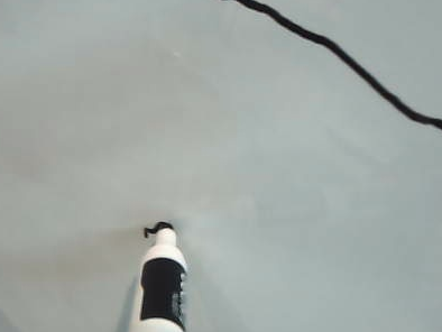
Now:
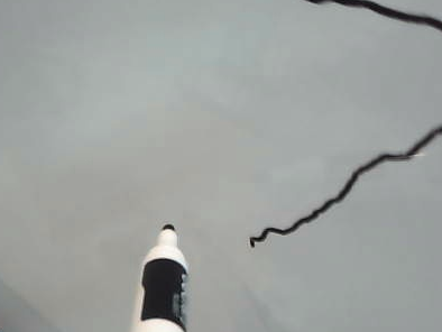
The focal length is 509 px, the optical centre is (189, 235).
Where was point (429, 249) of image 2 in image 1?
[304, 271]
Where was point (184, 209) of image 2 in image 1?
[82, 187]
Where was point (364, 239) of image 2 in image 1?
[248, 250]
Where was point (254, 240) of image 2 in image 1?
[147, 232]
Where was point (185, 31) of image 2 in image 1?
[92, 0]
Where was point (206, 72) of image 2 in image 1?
[112, 49]
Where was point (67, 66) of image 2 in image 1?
out of view
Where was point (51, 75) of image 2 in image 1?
out of view
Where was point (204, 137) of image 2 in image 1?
[106, 117]
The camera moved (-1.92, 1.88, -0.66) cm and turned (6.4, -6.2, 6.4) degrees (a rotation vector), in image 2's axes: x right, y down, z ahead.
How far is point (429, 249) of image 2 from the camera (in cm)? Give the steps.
Same point in image 1: (304, 271)
Lens distortion: small
With the camera's turn undone = (304, 271) rotated by (-6.4, 6.2, -6.4) degrees = (372, 314)
Disparity in y = 314 - 249 = 65 px
Pixels from centre = 314 - 235 = 79 px
Depth = (focal length * move down - pixels from centre * move ahead) / disparity = (509 * 1.88 - 79 * (-0.66)) / 65 = (956.92 - (-52.14)) / 65 = 1009.06 / 65 = 15.5 cm
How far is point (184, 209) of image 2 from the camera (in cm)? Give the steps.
Same point in image 1: (82, 187)
Lens distortion: small
With the camera's turn undone = (82, 187) rotated by (-6.4, 6.2, -6.4) degrees = (137, 253)
Disparity in x = 137 - 184 = -47 px
Pixels from centre = 137 - 189 = -52 px
Depth = (focal length * move right - pixels from centre * move ahead) / disparity = (509 * (-1.92) - (-52) * (-0.66)) / (-47) = (-977.28 - 34.32) / (-47) = -1011.6 / (-47) = 21.5 cm
